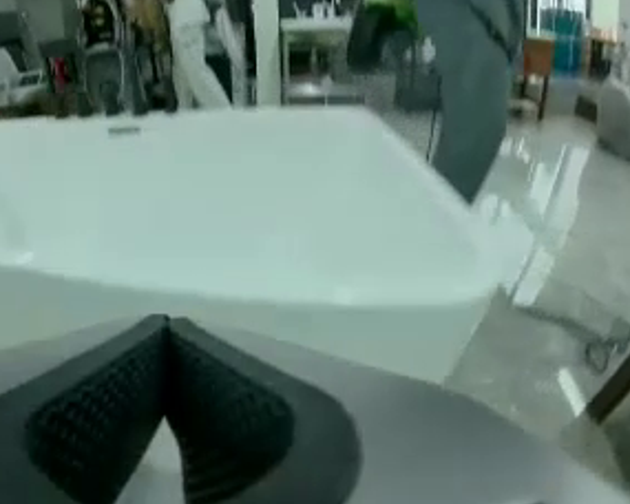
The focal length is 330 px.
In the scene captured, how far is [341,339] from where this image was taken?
42.4 centimetres

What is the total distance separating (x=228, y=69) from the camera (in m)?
2.297

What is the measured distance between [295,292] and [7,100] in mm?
3222

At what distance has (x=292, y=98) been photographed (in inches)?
106.76

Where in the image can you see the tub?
(171, 206)

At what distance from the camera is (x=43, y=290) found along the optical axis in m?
0.361

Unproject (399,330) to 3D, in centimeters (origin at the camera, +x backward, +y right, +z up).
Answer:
(-42.6, 9.9, -9.2)

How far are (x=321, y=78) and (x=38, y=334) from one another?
3.041 meters

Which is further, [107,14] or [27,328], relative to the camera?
[107,14]

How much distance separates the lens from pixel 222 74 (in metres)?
2.308

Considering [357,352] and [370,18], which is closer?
[357,352]

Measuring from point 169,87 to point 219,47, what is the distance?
77.5 centimetres

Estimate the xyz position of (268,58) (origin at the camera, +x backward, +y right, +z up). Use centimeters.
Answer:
(-265.7, -31.3, 168.7)

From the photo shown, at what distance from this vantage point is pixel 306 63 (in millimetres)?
2947

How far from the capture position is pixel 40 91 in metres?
2.116

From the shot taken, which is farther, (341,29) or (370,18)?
(341,29)

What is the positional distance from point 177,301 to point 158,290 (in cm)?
2.7

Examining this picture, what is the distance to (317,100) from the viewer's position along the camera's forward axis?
276.6 centimetres
